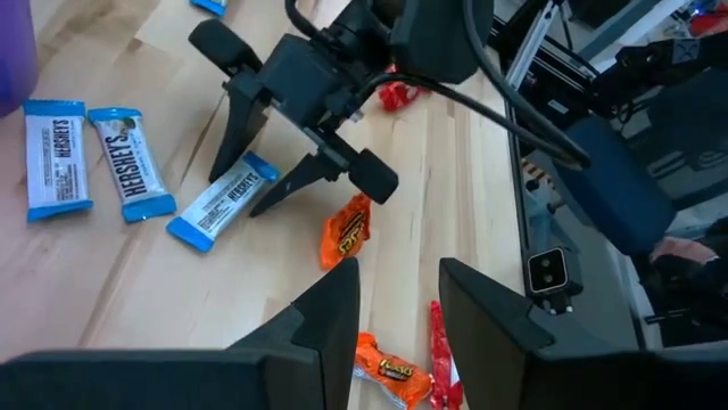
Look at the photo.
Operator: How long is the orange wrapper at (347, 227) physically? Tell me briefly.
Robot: It measures roughly 56 mm.
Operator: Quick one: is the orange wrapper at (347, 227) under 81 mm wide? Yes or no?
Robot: yes
